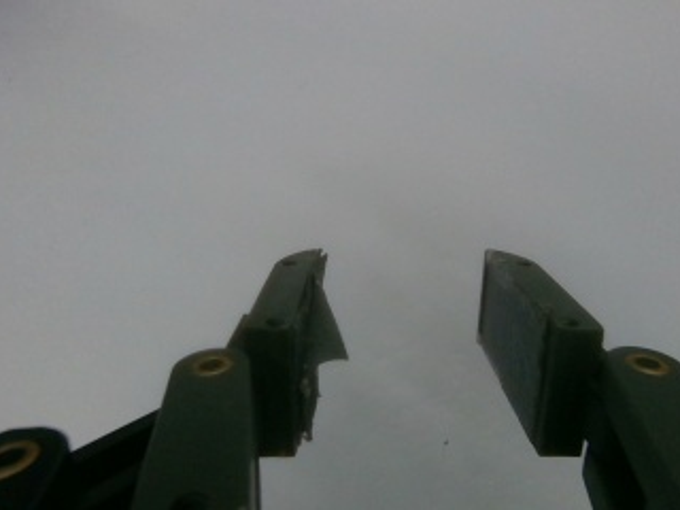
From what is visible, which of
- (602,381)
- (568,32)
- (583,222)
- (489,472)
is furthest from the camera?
(568,32)

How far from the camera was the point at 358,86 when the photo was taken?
22.1 centimetres

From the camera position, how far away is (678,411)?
0.059m

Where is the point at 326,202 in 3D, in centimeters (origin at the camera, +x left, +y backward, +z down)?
(0.5, -19.0, -2.1)

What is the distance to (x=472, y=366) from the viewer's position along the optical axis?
16.0 centimetres

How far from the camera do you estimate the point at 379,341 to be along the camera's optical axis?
0.537 ft

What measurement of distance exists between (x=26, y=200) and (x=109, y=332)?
2.77 inches

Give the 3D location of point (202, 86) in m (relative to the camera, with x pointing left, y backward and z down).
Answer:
(0.064, -0.220, -0.080)

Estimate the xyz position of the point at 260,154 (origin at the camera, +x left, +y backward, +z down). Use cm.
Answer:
(3.4, -20.1, -4.4)

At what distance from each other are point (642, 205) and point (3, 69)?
0.296m

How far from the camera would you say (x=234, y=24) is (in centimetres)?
24.1

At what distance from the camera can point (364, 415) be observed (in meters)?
0.152

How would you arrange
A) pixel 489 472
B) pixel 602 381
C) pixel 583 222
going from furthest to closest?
pixel 583 222
pixel 489 472
pixel 602 381

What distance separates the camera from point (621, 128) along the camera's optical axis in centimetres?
21.1

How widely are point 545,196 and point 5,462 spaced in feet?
0.631

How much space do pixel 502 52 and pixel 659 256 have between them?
5.00 inches

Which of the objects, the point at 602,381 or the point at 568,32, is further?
the point at 568,32

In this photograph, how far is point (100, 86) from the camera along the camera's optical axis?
0.219m

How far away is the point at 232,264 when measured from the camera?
177 mm

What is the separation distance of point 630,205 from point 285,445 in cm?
18.3

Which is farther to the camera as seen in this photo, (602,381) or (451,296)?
(451,296)

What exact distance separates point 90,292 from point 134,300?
0.056 ft

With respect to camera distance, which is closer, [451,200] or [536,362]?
[536,362]
